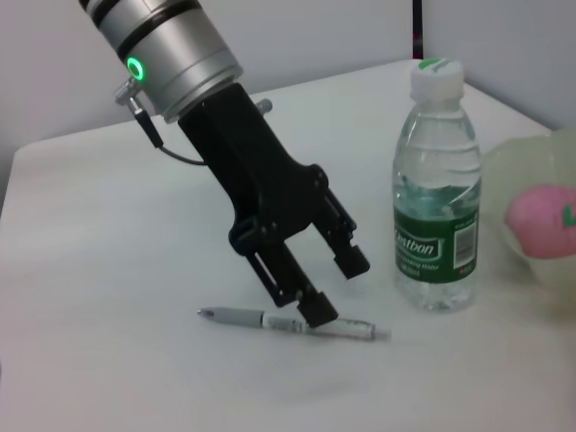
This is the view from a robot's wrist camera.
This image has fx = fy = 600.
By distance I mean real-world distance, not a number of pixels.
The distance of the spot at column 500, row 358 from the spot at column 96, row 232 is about 15.7 in.
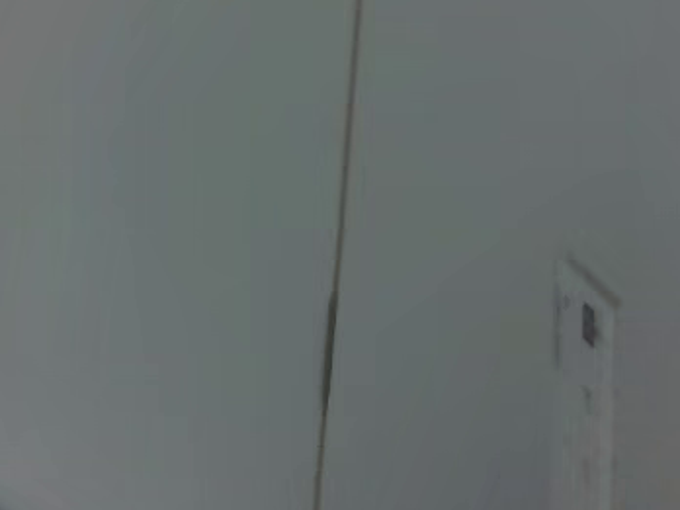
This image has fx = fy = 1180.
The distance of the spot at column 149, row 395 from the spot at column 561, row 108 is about 11.6 in.
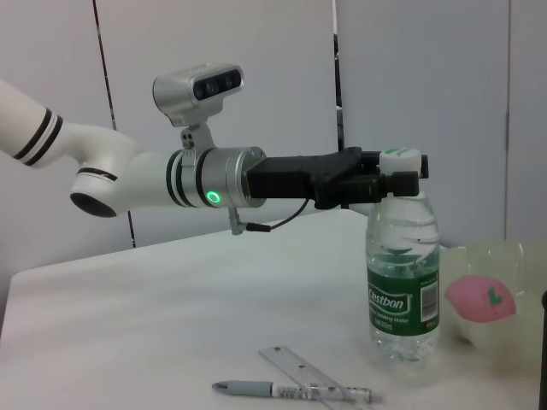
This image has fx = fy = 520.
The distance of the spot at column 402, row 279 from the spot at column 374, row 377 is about 4.1 in.
